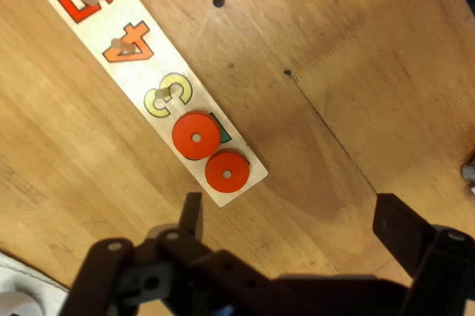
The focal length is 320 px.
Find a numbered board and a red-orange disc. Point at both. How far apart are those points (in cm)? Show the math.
Numbered board: pixel (142, 62), depth ≈ 25.7 cm
Red-orange disc: pixel (226, 171), depth ≈ 26.2 cm
Difference across the image ≈ 11.0 cm
Depth difference = 26.2 − 25.7 = 0.5 cm
Distance = √(difference across the image² + depth difference²) = √(11.0² + 0.5²) = 11.0 cm
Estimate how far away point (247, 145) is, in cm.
27.4
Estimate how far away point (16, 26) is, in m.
0.25
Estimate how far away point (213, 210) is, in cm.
29.6
